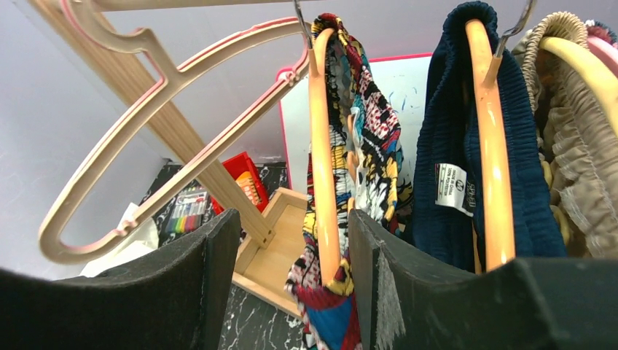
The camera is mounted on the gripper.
Distance of point x=563, y=81 from the lens? Tell me briefly.
Answer: 21.4 centimetres, roughly.
What distance separates point x=166, y=230 from the camera? Tell me briefly.
Answer: Looks like 83.2 centimetres.
Depth of point x=254, y=284 from the viewer? Tell me briefly.
Answer: Looks like 62.0 centimetres.
camera to point x=81, y=259 distance pls
Tell me briefly.
Answer: It's roughly 33.5 centimetres from the lens.
